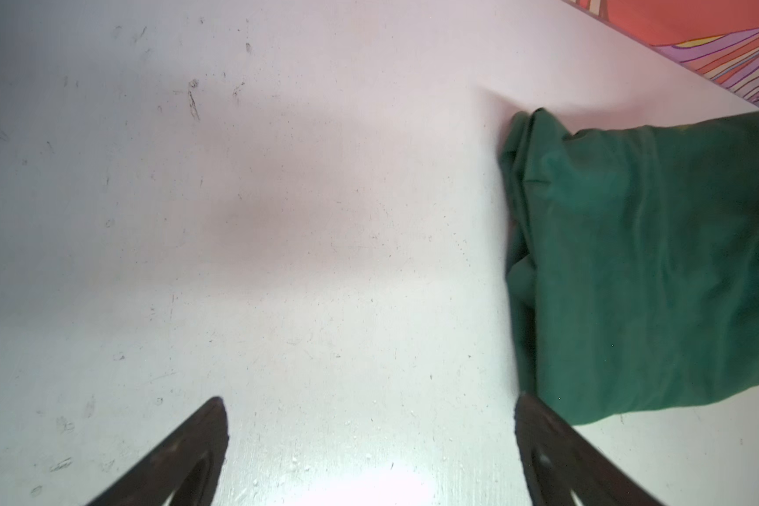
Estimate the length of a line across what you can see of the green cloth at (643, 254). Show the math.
Real span ≈ 23.5 cm
Edges: (643, 127), (643, 409)
Span in pixels = 409 − 127 = 282 px
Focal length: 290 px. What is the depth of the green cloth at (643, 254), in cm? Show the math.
Distance = focal length × real span ÷ span in pixels = 290 × 23.5 ÷ 282 = 24.2 cm
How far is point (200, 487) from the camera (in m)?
0.08
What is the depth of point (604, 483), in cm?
6.2
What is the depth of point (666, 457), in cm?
29.1
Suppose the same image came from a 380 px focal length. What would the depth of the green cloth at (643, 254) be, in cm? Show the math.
Distance = focal length × real span ÷ span in pixels = 380 × 23.5 ÷ 282 = 31.7 cm
